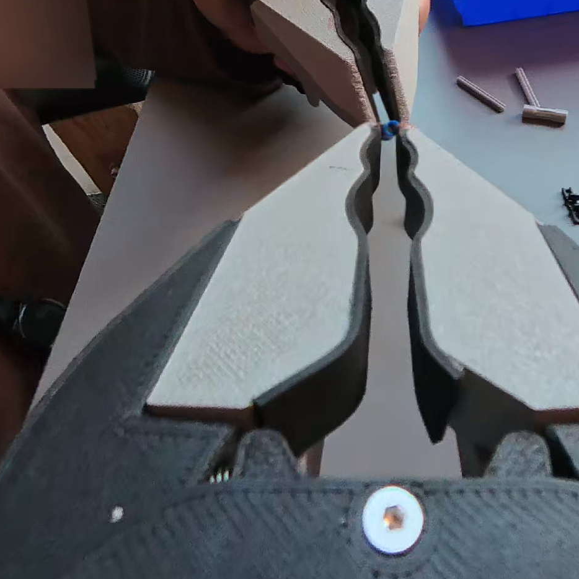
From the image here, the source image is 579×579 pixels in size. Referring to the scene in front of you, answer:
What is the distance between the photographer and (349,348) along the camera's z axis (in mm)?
75

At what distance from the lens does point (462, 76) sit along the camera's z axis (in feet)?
0.925

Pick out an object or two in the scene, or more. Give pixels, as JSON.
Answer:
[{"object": "blue pin", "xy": [391, 129]}]

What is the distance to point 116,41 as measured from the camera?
34.4 centimetres

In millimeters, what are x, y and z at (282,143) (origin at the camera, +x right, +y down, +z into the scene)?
(-4, -86, 286)

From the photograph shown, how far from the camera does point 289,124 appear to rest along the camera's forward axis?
294 mm

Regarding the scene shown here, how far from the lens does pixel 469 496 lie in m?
0.055

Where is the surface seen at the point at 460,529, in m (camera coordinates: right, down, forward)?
(0.018, 0.023, 0.053)

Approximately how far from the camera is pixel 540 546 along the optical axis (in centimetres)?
5.1

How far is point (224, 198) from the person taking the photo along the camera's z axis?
0.273 metres

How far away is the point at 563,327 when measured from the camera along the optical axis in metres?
0.072
